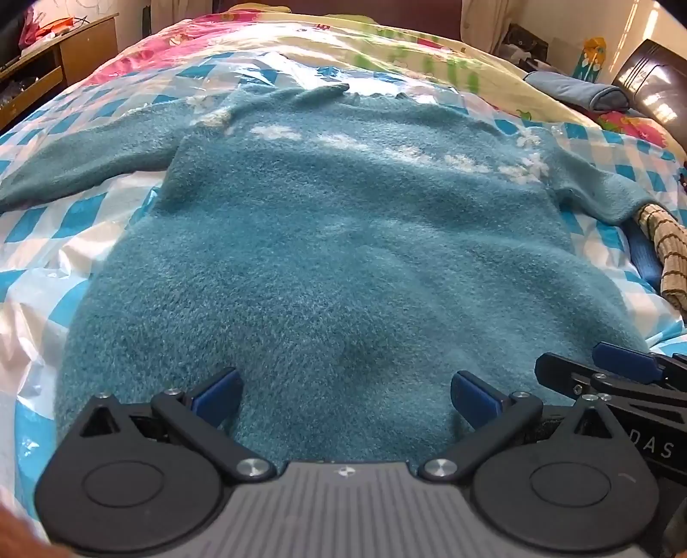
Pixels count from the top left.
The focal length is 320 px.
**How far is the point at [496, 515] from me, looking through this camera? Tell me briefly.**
Maybe 42 mm.

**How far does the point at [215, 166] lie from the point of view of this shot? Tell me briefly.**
Roughly 245 mm.

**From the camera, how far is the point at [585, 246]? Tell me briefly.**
Estimated at 307 mm.

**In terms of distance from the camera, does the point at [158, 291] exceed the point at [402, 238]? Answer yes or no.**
no

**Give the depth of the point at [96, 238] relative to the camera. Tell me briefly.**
It's roughly 190 mm from the lens.

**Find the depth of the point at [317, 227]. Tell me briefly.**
The camera is 228 mm from the point at [317, 227].

